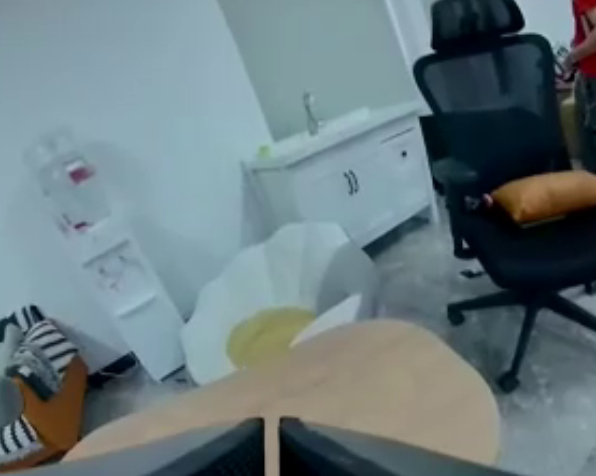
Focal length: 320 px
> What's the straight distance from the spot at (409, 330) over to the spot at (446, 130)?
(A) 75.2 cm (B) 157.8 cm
(A) 75.2 cm
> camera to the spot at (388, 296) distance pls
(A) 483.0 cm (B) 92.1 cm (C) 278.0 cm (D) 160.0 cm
(D) 160.0 cm
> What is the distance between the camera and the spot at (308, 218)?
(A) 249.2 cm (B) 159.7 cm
(B) 159.7 cm
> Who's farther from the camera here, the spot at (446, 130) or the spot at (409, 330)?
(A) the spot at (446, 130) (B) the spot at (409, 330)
(A) the spot at (446, 130)
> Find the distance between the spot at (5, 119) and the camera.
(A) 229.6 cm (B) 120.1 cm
(B) 120.1 cm
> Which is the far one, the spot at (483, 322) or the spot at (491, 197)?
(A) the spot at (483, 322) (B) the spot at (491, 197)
(A) the spot at (483, 322)
